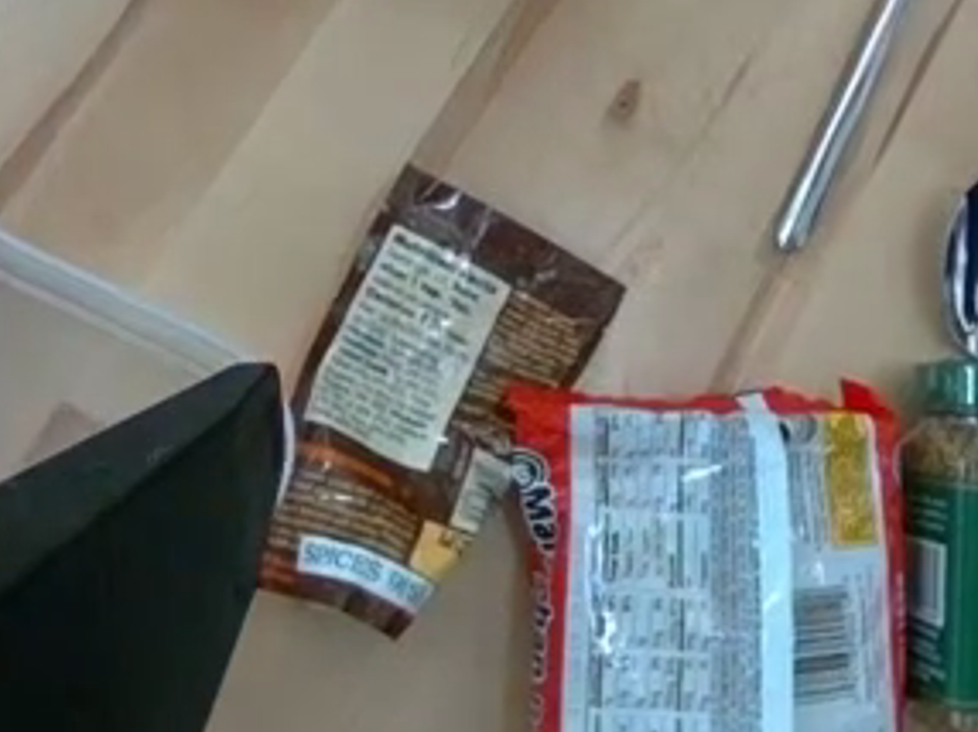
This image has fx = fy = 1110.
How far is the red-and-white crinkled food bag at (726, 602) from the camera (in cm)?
31.8
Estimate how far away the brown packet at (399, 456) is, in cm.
30.9
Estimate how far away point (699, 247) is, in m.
0.354
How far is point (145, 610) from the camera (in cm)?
8.0
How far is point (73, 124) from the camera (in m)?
0.318
